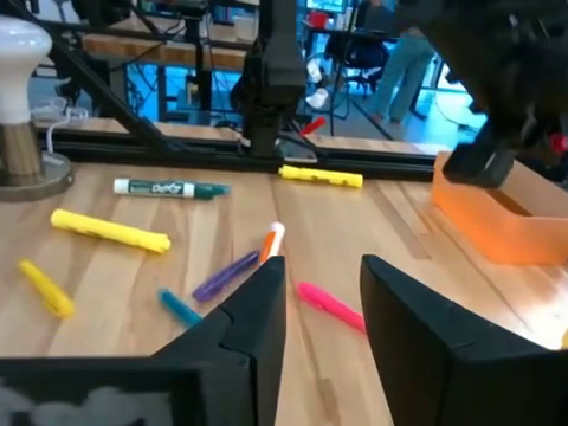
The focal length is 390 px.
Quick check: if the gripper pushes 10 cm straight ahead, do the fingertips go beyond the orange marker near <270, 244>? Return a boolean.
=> False
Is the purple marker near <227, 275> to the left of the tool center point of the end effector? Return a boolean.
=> True
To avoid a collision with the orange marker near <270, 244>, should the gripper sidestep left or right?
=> Right.
